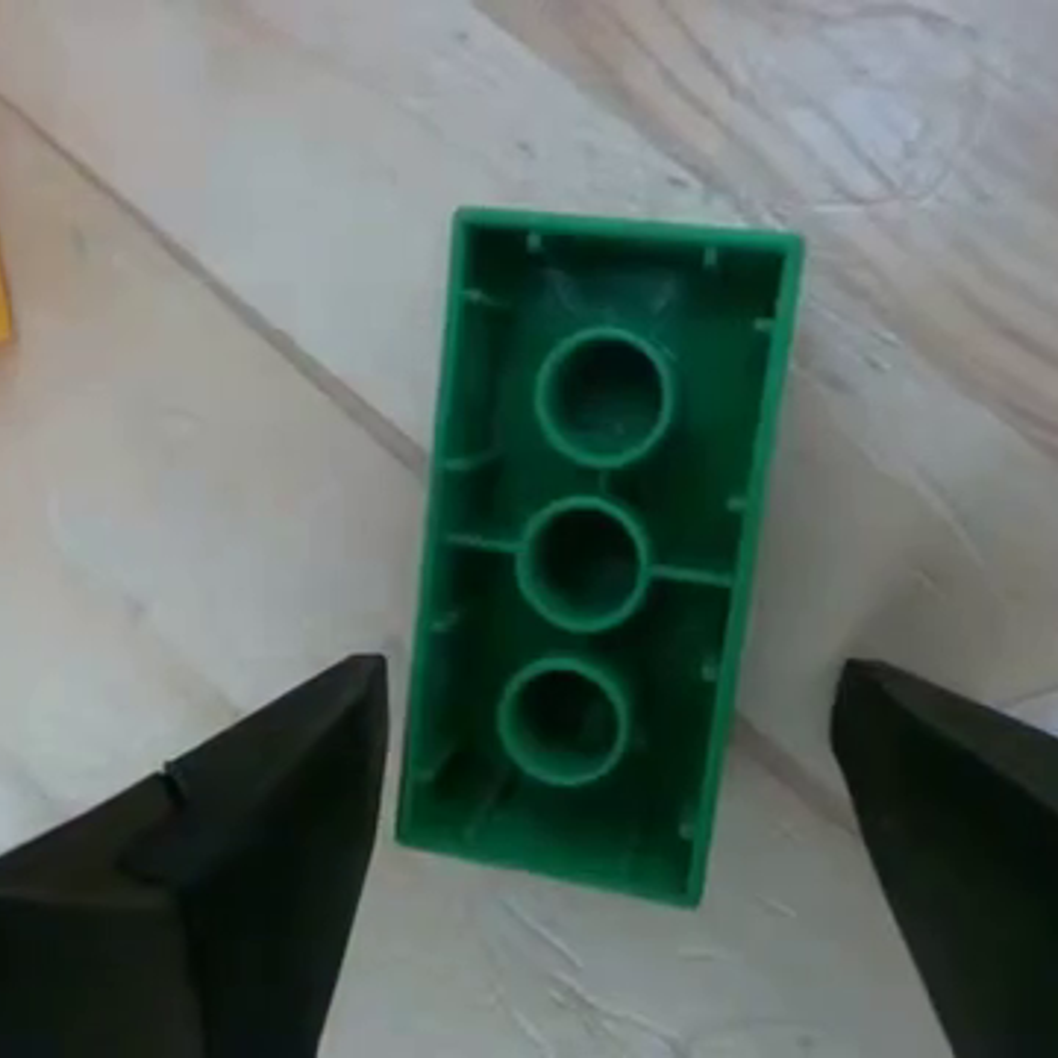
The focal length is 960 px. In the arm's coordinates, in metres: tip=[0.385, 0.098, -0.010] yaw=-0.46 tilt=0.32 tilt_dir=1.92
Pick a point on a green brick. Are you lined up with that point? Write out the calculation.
Green brick: pixel (598, 545)
Going straight down, the gripper lands at: (622, 695)
Error right in the image ≈ -0.001 m
Error up in the image ≈ 0.018 m
Image right, in the arm's axes = (cos(yaw), sin(yaw)) = (cos(-0.46), sin(-0.46)) = (0.896, -0.444)
Image up, in the arm's axes = (-sin(yaw), cos(yaw)) = (0.444, 0.896)
Move = error right × image right + error up × image up = -0.001 × (0.896, -0.444) + 0.018 × (0.444, 0.896) = (0.007, 0.017) m
Goal = tip + move = (0.385, 0.098) + (0.007, 0.017) = (0.392, 0.115) m
Length of the move = √(0.007² + 0.017²) = 0.018 m
Lined up (within 0.02 m)? 0.018 < 0.02, so yes
